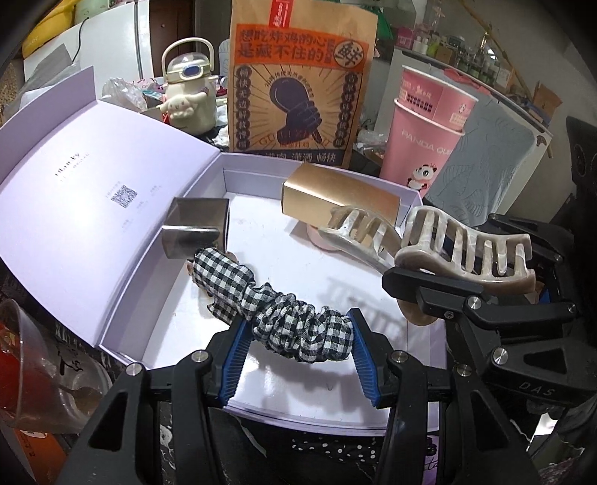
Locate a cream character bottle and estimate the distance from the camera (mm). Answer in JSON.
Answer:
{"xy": [189, 92], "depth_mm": 293}

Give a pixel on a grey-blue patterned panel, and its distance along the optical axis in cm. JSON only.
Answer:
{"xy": [485, 167], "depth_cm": 54.9}

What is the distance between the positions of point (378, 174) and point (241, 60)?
258 mm

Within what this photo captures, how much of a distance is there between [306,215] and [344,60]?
174 mm

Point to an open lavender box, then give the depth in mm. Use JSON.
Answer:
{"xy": [373, 418], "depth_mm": 130}

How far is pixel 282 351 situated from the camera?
3.78 inches

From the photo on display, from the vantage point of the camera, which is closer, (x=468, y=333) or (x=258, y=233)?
(x=468, y=333)

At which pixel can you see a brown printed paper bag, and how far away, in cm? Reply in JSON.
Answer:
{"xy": [302, 81], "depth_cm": 19.8}

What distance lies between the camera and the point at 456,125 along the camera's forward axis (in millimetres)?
168

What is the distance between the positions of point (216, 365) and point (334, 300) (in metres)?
0.138

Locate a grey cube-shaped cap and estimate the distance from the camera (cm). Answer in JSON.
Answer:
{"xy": [196, 227], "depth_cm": 13.8}

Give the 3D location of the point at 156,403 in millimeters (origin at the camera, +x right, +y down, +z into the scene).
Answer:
(-53, 59, 58)

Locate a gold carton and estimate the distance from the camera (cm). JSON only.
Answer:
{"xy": [335, 194], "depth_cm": 18.9}

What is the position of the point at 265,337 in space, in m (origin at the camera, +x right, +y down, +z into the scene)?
(-0.015, 0.042, 0.096)

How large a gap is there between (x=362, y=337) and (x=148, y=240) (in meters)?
0.158

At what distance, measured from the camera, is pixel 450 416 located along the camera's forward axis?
0.046m

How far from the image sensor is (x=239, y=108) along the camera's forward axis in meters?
0.206

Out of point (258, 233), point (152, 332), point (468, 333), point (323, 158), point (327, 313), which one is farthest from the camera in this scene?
point (323, 158)

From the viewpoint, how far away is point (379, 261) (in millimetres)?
119

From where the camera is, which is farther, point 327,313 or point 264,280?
point 264,280

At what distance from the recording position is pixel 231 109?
0.669ft

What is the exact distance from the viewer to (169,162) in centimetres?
18.8

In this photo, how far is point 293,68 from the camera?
0.608 feet
